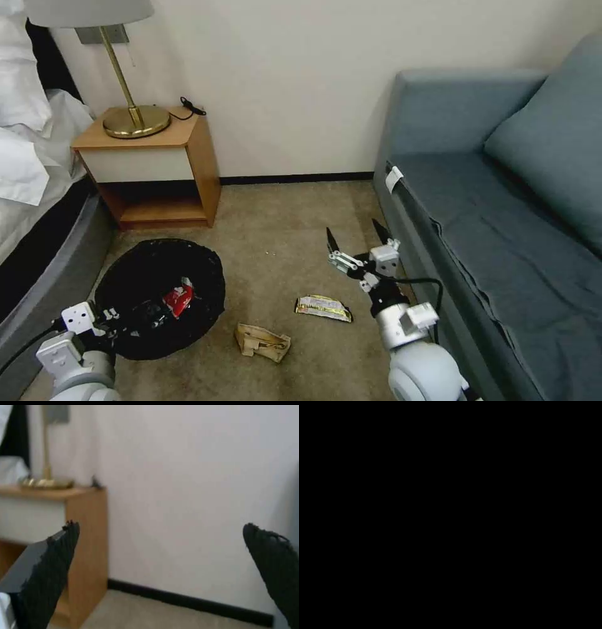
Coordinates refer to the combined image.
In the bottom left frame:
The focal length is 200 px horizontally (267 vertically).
Work out whether the surface at (287, 453) or the surface at (275, 568) is the more distant one. Format: JSON Answer: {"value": "surface at (287, 453)"}
Estimate how far from the lens the wooden nightstand at pixel (51, 517) is. In cm, please. Format: JSON Answer: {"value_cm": 73.4}
Which is at a greater distance from the camera, the surface at (294, 584) or the surface at (230, 491)? Format: JSON Answer: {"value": "surface at (230, 491)"}
From where this photo was taken, how far away is the surface at (87, 408), in cm? Format: JSON Answer: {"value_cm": 101.1}
Estimate the distance that separates the surface at (287, 453) and the surface at (285, 522). In cm, please. Format: JSON Answer: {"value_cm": 21.2}
Looking at this photo, what's the depth of the surface at (285, 522), in cm? Format: JSON Answer: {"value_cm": 83.4}
